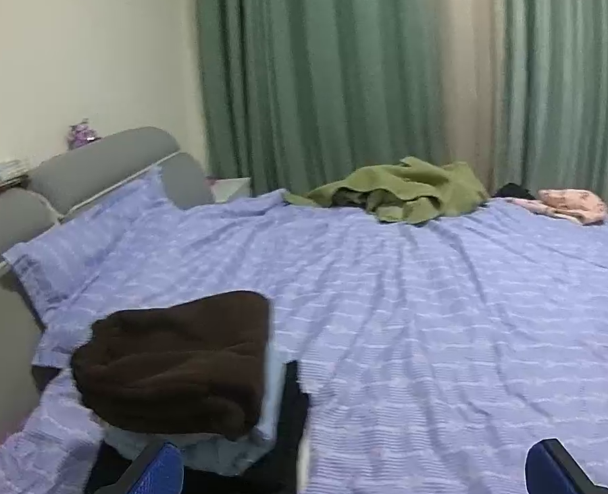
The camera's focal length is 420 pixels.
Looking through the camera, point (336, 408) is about 66.3 centimetres away.
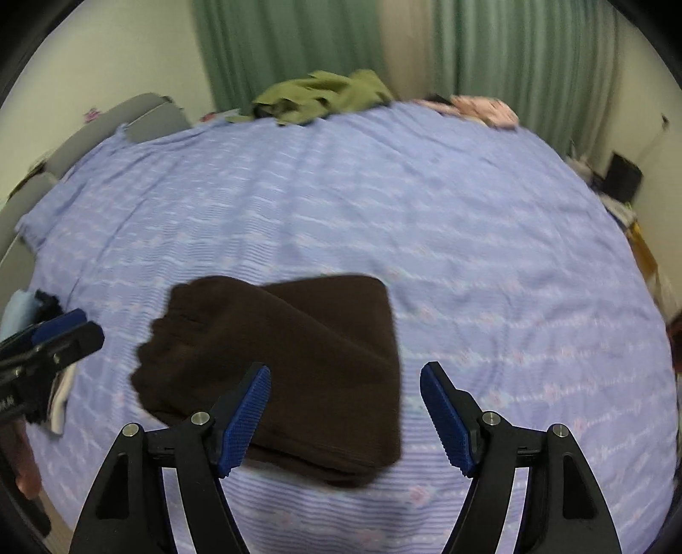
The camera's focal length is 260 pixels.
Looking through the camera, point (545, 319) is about 29.0 centimetres away.
